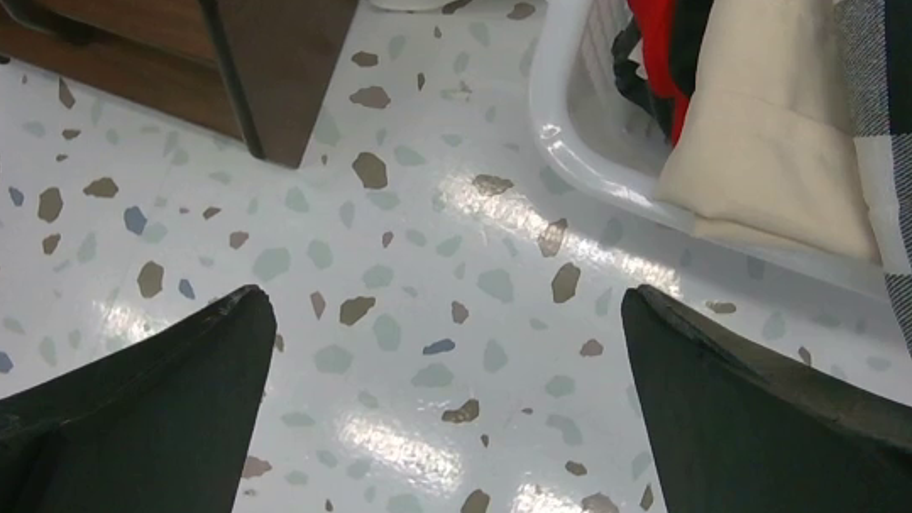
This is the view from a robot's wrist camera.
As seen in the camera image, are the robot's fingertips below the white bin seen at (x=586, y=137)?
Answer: Yes.
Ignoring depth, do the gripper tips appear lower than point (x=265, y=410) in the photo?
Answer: No.
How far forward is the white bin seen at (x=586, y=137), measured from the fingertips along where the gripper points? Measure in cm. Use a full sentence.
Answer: Measured along the approach axis, the fingertips are short of the white bin seen at (x=586, y=137) by 9.2 cm.
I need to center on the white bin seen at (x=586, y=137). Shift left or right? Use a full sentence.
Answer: To line up with the white bin seen at (x=586, y=137), the gripper must shift right.
